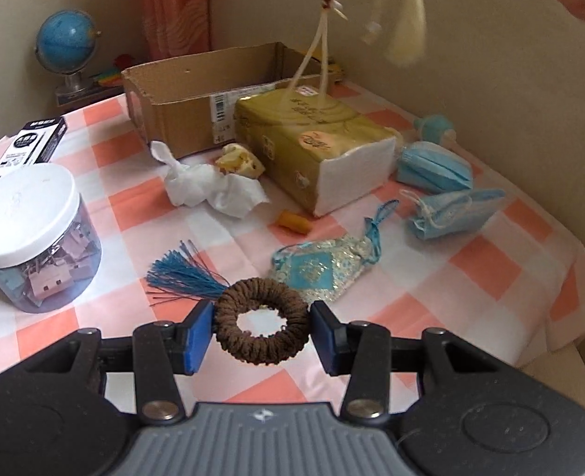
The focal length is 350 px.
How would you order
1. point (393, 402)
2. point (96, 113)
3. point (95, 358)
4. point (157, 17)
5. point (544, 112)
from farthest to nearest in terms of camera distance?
point (157, 17) > point (96, 113) > point (544, 112) > point (393, 402) > point (95, 358)

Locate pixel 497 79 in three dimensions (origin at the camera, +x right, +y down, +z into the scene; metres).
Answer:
(0.259, -0.191, 0.344)

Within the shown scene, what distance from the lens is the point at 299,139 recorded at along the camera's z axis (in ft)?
0.90

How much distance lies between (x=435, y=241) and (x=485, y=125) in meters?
0.22

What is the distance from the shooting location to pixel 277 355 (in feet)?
0.45

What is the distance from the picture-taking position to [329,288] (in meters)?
0.23

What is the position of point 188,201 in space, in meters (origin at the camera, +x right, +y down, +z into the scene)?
(-0.089, -0.031, 0.288)

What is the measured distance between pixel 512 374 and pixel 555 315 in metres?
0.26

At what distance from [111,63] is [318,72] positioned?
103.6cm

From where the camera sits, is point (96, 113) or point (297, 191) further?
point (96, 113)

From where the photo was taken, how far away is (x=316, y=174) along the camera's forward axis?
26.8 centimetres

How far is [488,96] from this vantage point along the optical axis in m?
0.36

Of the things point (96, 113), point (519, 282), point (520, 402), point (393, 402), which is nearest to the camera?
point (520, 402)

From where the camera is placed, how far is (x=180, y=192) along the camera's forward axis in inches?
10.93

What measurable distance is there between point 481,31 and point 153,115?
39.7 cm

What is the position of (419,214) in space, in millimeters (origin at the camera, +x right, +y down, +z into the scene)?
(112, -20, 291)

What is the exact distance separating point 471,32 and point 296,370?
428 mm

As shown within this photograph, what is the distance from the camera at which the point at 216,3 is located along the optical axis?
2.504 ft

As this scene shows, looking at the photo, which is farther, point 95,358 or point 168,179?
point 168,179

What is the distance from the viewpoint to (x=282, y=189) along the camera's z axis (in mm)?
322

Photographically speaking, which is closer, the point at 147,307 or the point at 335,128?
the point at 147,307

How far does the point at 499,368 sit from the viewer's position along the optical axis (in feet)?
0.23

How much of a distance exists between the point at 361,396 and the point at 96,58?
4.454 ft
